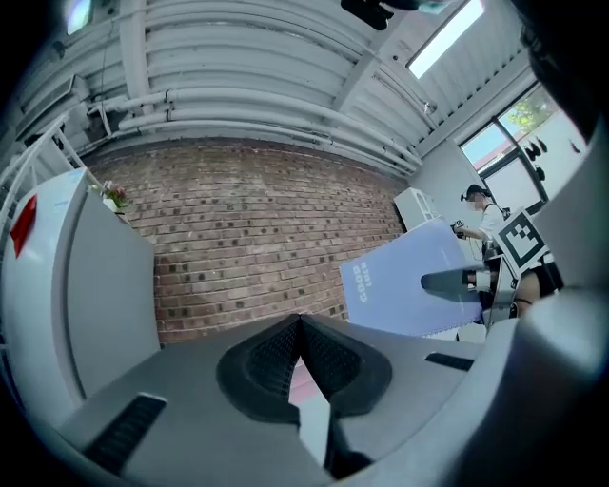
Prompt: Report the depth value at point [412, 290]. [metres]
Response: 0.205

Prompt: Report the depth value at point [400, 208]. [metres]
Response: 1.527

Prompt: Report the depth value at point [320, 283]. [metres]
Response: 0.911

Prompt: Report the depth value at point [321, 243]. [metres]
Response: 1.015

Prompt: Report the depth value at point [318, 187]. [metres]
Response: 1.199

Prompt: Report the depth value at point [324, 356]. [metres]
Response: 0.071

